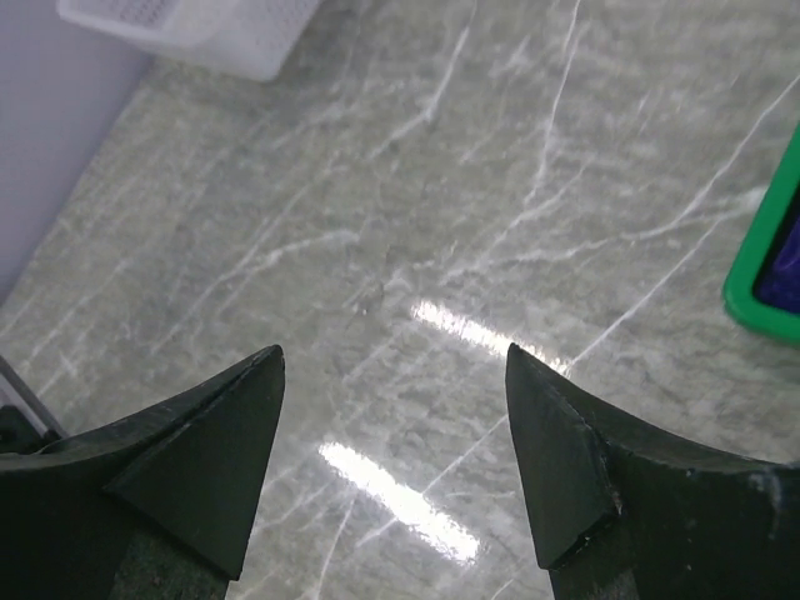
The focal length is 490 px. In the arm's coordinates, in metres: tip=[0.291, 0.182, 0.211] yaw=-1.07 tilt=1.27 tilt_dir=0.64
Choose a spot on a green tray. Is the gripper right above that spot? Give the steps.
Green tray: pixel (756, 315)
Where the gripper would land: (534, 426)
Error right in the image ≈ 0.124 m
Error up in the image ≈ 0.041 m
Image right, in the arm's axes = (cos(yaw), sin(yaw)) = (cos(-1.07), sin(-1.07)) = (0.480, -0.877)
Image up, in the arm's axes = (-sin(yaw), cos(yaw)) = (0.877, 0.480)
Move = error right × image right + error up × image up = 0.124 × (0.480, -0.877) + 0.041 × (0.877, 0.480) = (0.095, -0.089) m
Target = tip + move = (0.291, 0.182) + (0.095, -0.089) = (0.386, 0.093) m
Length of the move = √(0.095² + (-0.089)²) = 0.130 m
Lined up (within 0.02 m)? 0.130 ≥ 0.02, so no
